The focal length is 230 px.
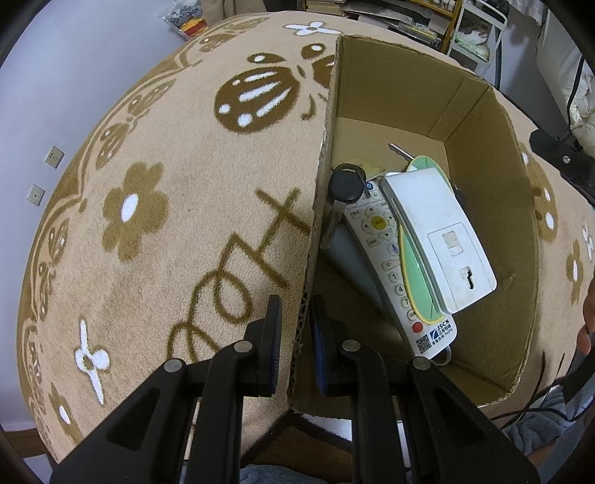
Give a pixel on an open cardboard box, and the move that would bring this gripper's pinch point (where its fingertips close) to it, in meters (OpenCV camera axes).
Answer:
(394, 93), offset (0.094, -0.175, 0.036)

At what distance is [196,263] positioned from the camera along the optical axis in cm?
19.8

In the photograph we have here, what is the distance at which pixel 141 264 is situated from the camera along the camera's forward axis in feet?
0.657

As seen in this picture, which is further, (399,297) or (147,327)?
(147,327)

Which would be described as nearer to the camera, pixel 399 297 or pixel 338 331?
pixel 338 331

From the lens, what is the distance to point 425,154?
20.5 centimetres

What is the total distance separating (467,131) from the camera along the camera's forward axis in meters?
0.157

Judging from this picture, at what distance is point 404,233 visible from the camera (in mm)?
145

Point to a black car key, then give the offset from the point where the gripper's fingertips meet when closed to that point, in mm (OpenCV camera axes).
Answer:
(346,182), offset (38, -79, 31)

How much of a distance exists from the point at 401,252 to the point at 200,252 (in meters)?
0.169

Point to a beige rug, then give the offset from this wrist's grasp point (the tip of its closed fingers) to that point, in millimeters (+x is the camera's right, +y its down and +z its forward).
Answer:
(167, 186), offset (-137, -96, 86)

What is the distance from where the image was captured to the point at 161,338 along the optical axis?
0.605 ft

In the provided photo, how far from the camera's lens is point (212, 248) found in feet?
0.657

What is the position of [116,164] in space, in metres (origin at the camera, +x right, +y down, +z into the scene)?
(-0.253, -0.112, 0.239)

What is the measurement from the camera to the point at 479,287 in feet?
0.355

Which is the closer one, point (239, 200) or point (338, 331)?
point (338, 331)

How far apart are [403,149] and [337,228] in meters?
0.127

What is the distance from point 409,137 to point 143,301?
33.1cm

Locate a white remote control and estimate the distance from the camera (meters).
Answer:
(394, 261), 0.144 meters

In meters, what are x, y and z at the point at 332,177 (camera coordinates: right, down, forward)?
(0.028, -0.048, 0.163)

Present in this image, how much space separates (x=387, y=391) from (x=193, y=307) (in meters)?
0.182
